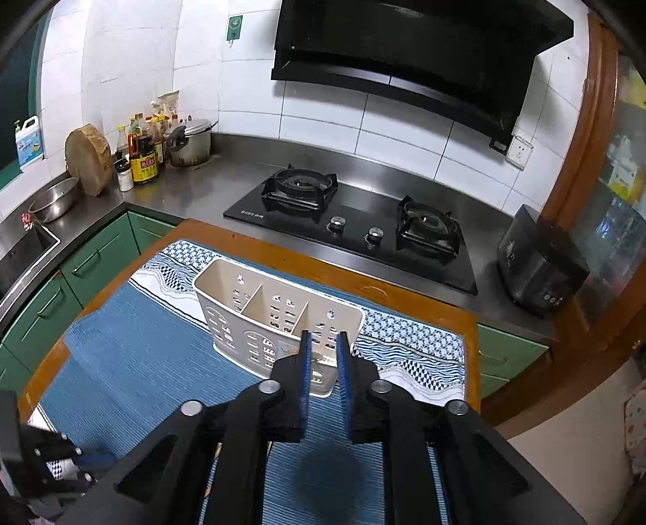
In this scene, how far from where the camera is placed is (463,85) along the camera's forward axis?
0.570 metres

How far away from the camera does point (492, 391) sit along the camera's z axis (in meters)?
0.711

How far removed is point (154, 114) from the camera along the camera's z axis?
0.843 metres

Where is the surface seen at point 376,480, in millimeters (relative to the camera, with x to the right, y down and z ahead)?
(70, 277, 228)

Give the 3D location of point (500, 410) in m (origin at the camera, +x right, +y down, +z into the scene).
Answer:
(0.693, 0.560, 0.669)

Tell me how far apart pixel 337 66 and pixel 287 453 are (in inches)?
40.43

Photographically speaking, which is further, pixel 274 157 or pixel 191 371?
pixel 274 157

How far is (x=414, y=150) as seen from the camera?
0.841 metres

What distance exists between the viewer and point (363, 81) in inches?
27.28

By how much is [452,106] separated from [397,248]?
0.543 m

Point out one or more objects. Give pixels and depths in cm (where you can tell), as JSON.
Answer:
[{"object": "pale slotted utensil caddy", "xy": [248, 320], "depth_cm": 23.9}, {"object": "gas hob", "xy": [350, 226], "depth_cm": 72.5}, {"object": "black appliance", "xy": [538, 263]}, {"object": "pot", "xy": [190, 140], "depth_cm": 84.7}]

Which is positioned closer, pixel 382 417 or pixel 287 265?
pixel 382 417

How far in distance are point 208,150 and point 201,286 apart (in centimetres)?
94.4

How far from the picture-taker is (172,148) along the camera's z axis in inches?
31.13

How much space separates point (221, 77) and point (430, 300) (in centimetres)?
118.3

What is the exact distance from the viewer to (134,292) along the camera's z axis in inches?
15.37

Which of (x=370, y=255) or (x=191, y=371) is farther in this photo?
(x=370, y=255)

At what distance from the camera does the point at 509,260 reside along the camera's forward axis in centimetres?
61.4
